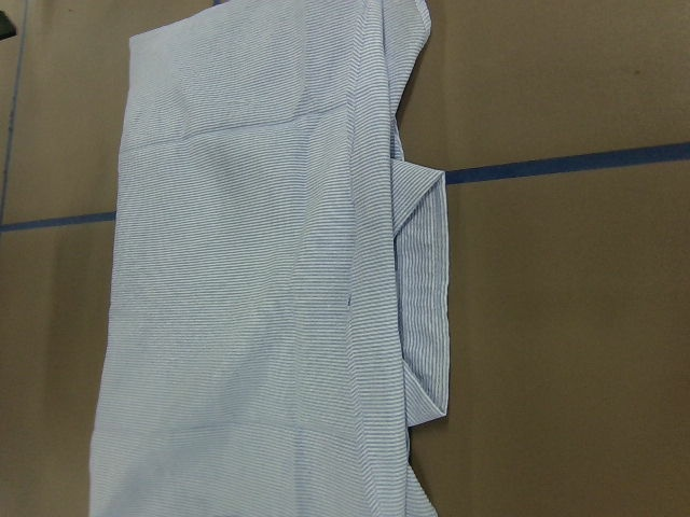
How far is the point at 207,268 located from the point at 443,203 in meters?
0.220

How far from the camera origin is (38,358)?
584mm

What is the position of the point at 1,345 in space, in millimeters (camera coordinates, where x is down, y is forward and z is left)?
(112, 629, 437)

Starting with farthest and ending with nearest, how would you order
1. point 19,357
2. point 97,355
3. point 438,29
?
point 19,357
point 97,355
point 438,29

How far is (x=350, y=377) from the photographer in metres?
0.355

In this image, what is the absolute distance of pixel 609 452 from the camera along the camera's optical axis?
282 mm

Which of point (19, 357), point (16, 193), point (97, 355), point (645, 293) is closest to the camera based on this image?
point (645, 293)

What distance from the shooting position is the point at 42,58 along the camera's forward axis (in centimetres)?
66.7

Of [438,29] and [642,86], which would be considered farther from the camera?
[438,29]

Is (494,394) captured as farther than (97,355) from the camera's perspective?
No

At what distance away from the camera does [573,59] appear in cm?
31.9

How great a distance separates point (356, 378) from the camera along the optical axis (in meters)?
0.353

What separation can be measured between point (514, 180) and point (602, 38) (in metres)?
0.102

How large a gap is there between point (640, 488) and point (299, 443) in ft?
0.724

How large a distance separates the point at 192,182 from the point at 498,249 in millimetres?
296

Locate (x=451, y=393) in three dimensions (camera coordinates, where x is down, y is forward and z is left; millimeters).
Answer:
(91, 331, -70)

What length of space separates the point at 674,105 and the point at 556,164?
0.070 meters

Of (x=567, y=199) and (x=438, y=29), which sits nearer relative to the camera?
(x=567, y=199)

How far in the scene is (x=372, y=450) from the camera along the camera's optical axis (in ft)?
1.124

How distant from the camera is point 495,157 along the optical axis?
1.103 ft

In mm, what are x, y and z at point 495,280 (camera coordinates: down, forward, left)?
(15, 326, -97)

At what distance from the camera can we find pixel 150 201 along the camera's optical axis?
506 mm

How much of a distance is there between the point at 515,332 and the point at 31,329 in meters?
0.563
